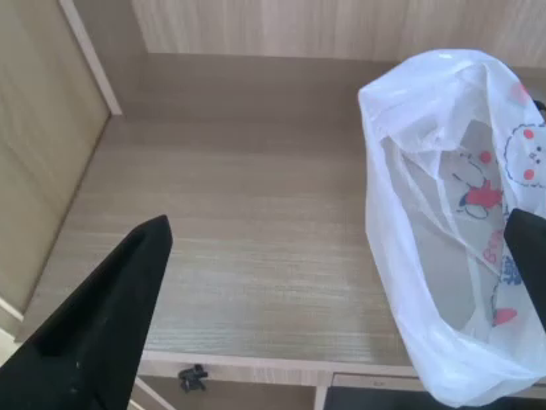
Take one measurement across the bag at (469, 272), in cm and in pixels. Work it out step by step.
Physical span: about 34.4 cm
Opposite edges: (456, 50), (478, 405)
Span in the image = sqrt((478 - 456)^2 + (405 - 50)^2) = 356 px
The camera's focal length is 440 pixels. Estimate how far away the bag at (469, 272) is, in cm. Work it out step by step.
Depth = focal length * physical span / span in the image = 440 * 34.4 / 356 = 42.5 cm
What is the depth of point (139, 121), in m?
0.568
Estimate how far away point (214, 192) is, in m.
0.504
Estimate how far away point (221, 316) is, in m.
0.422
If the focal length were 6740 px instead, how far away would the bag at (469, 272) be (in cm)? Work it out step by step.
Depth = focal length * physical span / span in the image = 6740 * 34.4 / 356 = 651.3 cm
